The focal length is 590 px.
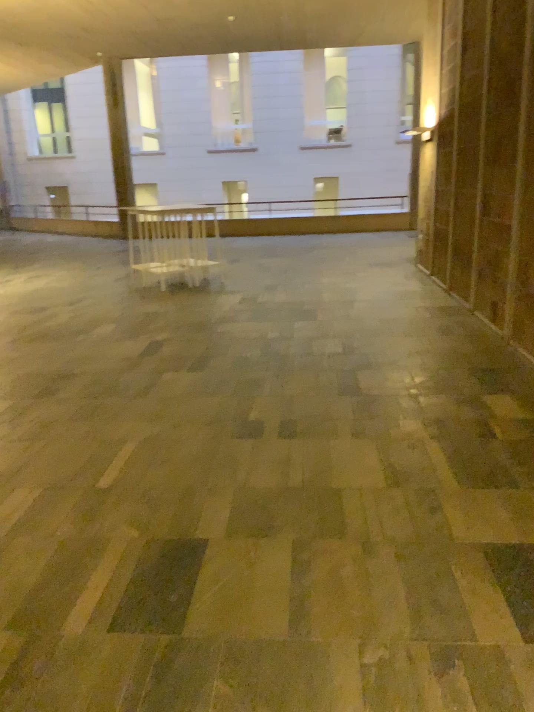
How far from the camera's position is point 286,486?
311 cm

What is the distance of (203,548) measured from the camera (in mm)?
2615

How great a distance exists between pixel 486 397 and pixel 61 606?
3.08 meters

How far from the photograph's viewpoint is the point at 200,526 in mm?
2783

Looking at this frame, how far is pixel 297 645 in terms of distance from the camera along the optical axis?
6.70 ft

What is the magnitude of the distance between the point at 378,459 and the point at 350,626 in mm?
1355

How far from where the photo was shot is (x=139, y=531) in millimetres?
2750

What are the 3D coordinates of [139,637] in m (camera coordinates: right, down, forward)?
(-0.45, 1.02, 2.11)

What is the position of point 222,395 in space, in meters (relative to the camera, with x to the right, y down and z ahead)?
(-0.33, 0.35, 4.47)

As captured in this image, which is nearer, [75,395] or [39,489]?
[39,489]

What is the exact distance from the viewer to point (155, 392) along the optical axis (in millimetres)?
4551

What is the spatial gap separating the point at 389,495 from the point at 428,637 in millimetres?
968

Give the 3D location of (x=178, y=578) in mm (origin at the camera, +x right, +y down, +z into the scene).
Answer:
(-356, 934, 2412)

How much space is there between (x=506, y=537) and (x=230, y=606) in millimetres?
1255

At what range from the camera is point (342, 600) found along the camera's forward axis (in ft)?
7.38

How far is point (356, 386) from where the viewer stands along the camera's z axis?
4535 mm

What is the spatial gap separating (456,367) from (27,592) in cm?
359

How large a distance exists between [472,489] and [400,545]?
0.65m

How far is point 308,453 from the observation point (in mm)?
3486
